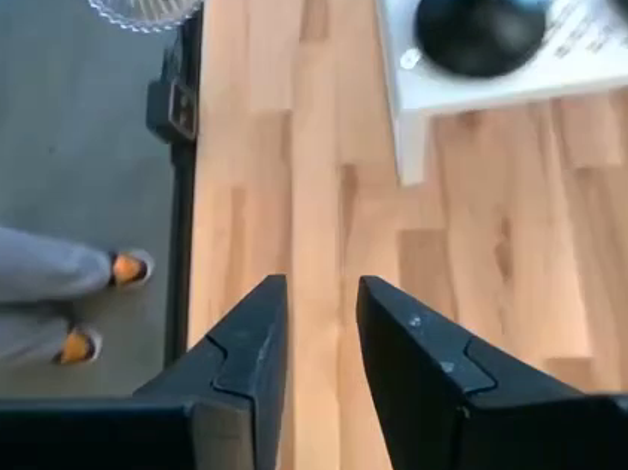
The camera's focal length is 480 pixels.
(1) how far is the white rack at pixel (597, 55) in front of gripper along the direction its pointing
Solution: 16.6 centimetres
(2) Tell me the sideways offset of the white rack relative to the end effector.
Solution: 15.2 centimetres right
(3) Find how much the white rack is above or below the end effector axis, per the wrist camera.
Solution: 4.4 centimetres up
